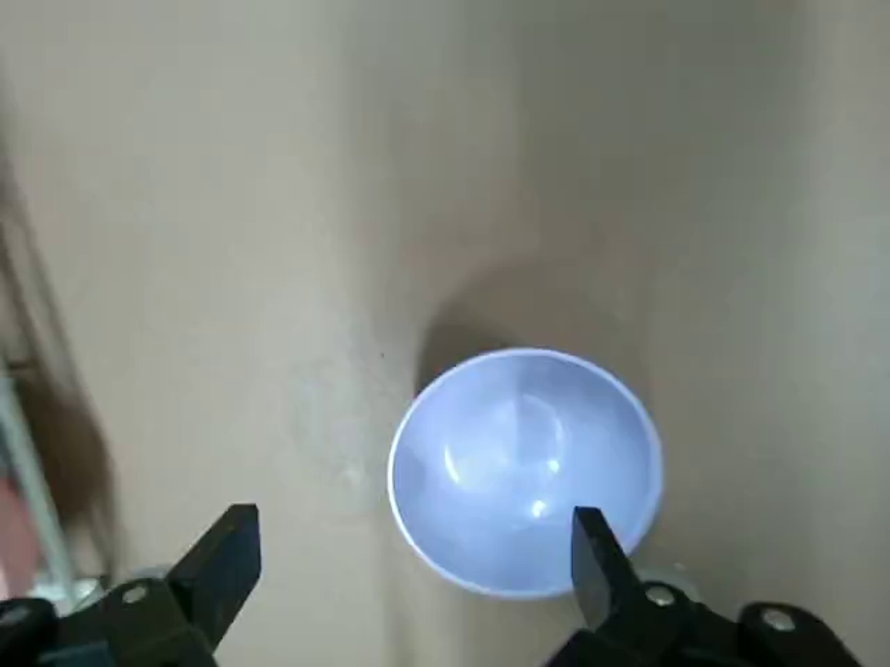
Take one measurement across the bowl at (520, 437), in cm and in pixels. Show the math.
True size ≈ 12.8 cm
Edges: (524, 349), (524, 598)
Size in the image = 598 - 349 = 249 px
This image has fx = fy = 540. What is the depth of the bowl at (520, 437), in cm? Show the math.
Distance from the camera = focal length * true size / size in the image = 540 * 12.8 / 249 = 27.8 cm
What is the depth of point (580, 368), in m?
0.274
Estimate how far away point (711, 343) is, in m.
0.295
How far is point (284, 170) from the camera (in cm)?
27.7
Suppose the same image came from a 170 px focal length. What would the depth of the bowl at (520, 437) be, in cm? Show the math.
Distance from the camera = focal length * true size / size in the image = 170 * 12.8 / 249 = 8.7 cm
